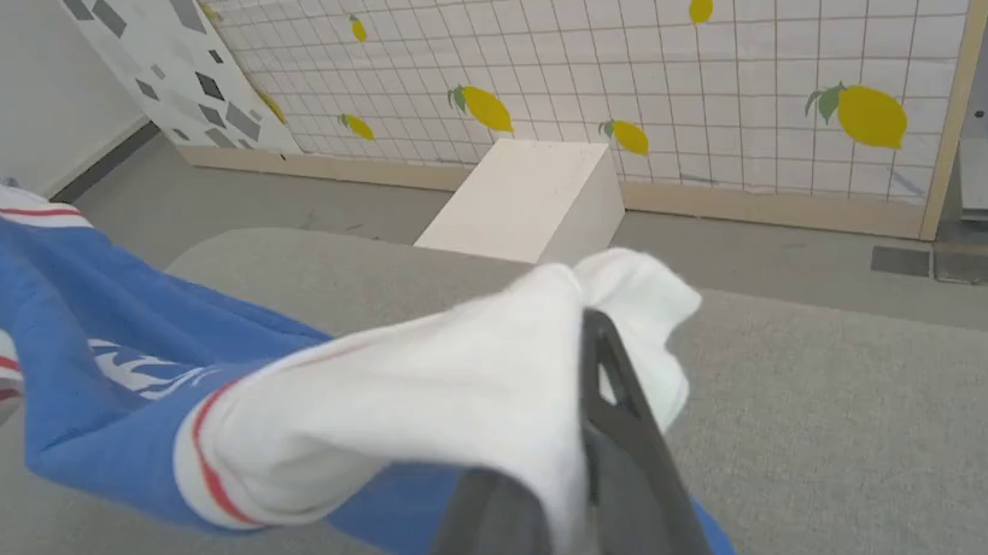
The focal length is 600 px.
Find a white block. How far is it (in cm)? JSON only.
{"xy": [535, 208], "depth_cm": 90.6}
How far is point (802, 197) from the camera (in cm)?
88.7
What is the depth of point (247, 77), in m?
1.263
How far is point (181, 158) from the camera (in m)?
1.787
